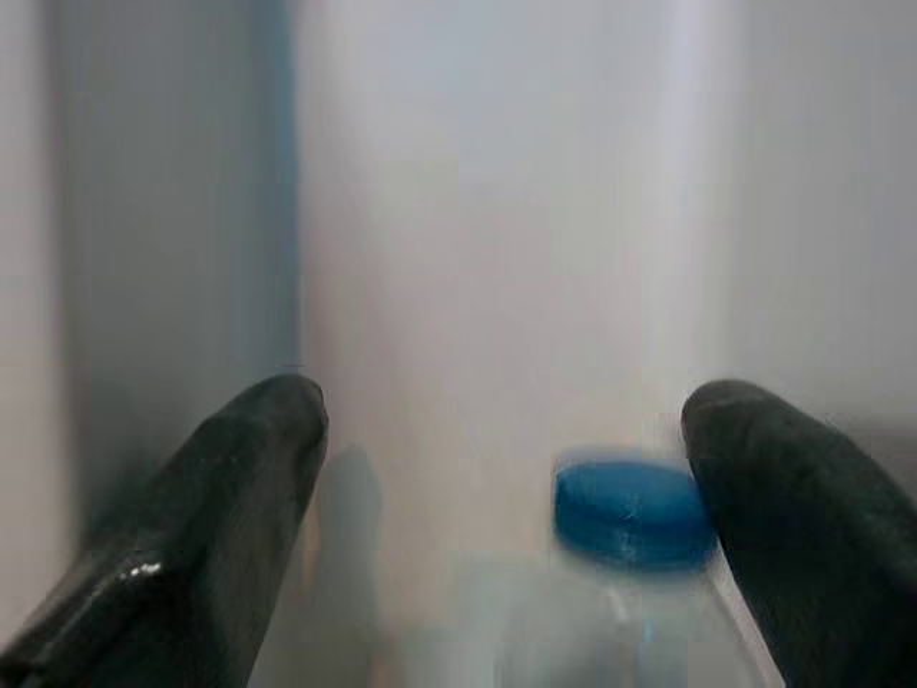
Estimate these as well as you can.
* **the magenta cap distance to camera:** not found
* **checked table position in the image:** no checked table in this image
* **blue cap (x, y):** (631, 508)
